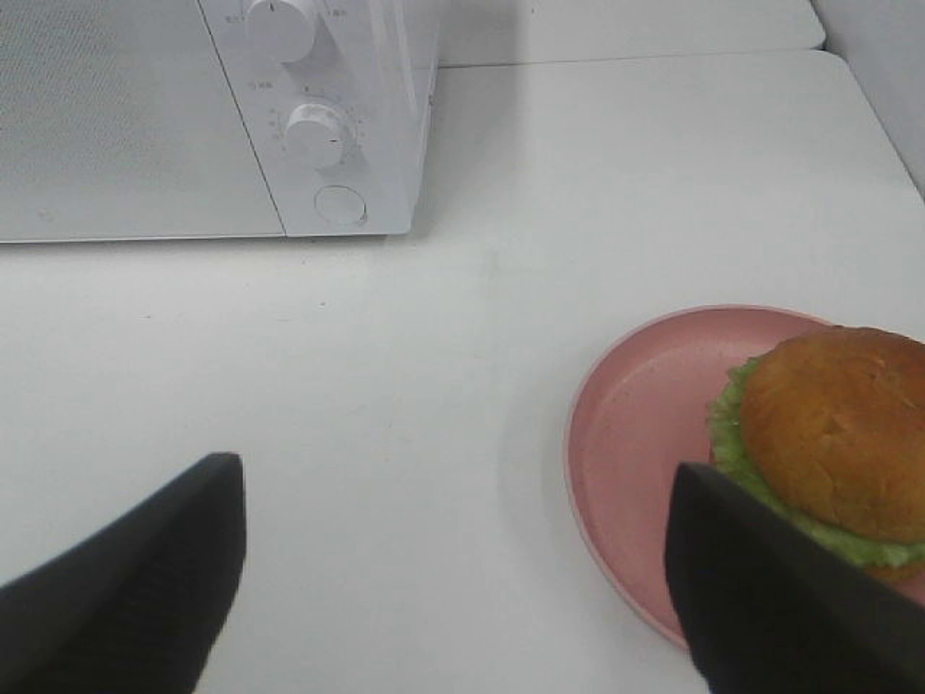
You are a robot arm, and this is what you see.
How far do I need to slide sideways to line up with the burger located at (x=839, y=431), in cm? Just about 15.4 cm to the right.
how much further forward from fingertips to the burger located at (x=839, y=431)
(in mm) Around 153 mm to go.
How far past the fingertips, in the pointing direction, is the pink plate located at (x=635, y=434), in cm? 25.6 cm from the fingertips.
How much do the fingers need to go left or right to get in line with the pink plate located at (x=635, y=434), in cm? Just about 10.2 cm to the right.
